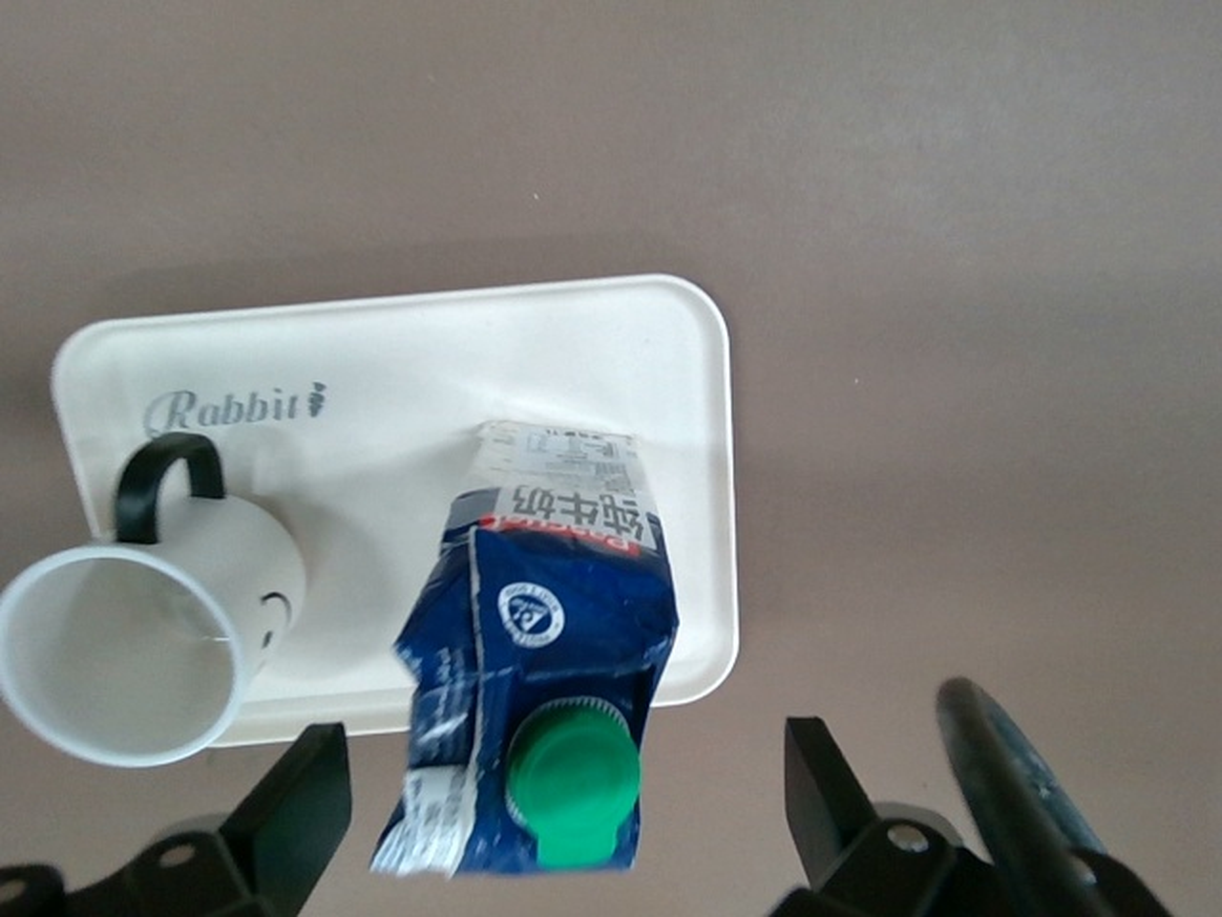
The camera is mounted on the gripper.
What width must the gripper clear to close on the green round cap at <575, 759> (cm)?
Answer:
~3.0 centimeters
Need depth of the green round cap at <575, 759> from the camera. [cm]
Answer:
~16.9 centimeters
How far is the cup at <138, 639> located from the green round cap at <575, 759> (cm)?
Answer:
~26.8 centimeters
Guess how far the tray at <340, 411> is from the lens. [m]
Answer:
~0.348 meters
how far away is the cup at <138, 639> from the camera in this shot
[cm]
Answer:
~33.6 centimeters
